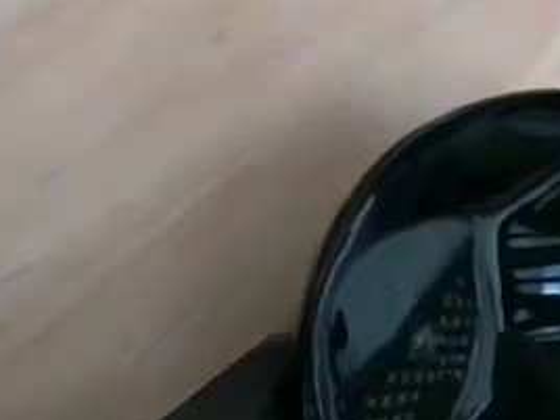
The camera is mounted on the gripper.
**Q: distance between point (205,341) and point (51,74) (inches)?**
1.7 inches

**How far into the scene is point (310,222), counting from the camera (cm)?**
11.0 centimetres

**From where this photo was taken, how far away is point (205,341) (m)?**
0.099 metres

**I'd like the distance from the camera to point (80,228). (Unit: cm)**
8.8 centimetres

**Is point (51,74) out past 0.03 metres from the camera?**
Yes

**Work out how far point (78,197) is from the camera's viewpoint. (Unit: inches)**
3.5 inches

